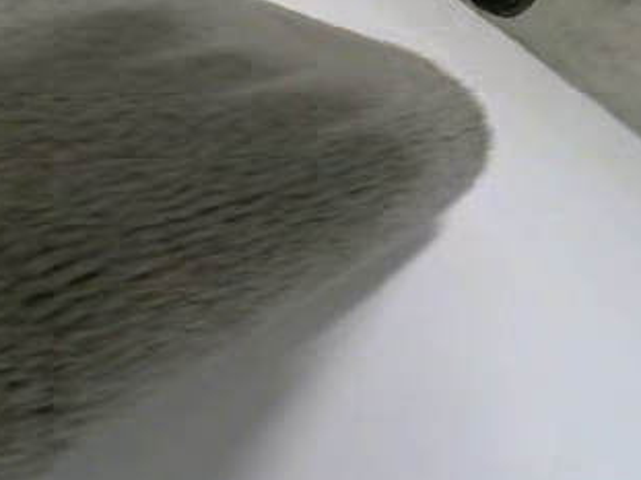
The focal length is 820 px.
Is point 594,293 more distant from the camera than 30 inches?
no
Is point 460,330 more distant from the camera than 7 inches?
yes
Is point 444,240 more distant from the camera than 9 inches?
yes
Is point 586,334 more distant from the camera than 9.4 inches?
yes
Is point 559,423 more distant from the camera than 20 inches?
no
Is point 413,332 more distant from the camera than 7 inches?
yes
